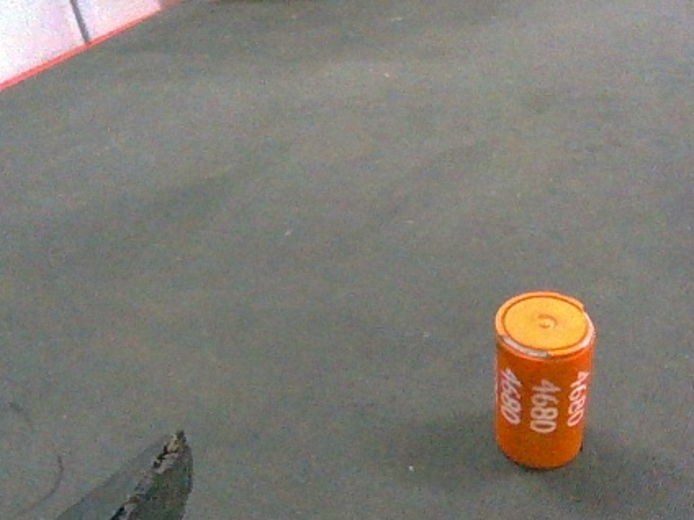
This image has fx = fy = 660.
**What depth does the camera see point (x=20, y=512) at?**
0.343m

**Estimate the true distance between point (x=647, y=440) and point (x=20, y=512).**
0.332m

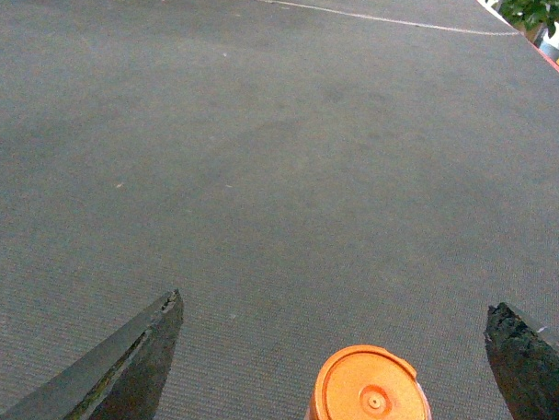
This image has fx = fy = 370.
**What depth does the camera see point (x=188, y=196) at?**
0.344m

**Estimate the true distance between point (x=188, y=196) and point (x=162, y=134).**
0.130m

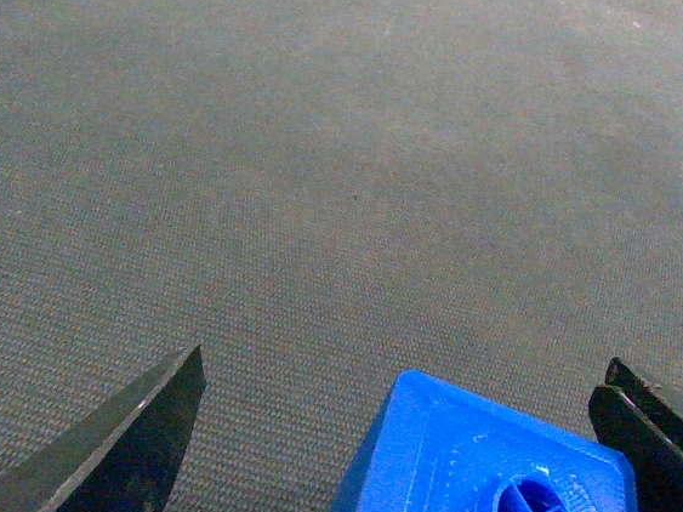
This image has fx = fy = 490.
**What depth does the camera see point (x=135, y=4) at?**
0.359m

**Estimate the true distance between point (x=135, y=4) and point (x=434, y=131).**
0.241m

